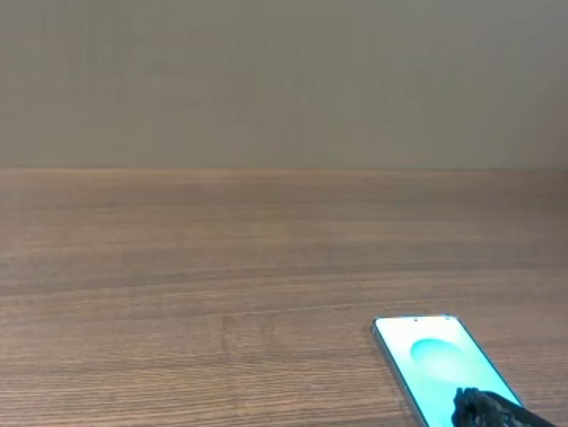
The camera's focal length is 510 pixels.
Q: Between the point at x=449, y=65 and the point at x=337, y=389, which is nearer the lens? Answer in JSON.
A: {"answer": "point at x=337, y=389"}
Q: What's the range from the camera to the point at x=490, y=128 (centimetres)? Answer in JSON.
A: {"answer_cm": 71.8}
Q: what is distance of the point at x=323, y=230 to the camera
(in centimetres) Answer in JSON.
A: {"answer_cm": 53.0}
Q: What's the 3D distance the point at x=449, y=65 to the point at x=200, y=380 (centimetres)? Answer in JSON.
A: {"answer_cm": 50.8}
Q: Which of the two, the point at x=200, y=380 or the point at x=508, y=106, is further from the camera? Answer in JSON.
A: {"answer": "point at x=508, y=106"}
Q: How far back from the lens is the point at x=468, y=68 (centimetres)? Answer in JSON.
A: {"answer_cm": 66.7}
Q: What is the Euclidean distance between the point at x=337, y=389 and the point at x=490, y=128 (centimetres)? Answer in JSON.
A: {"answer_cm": 50.3}
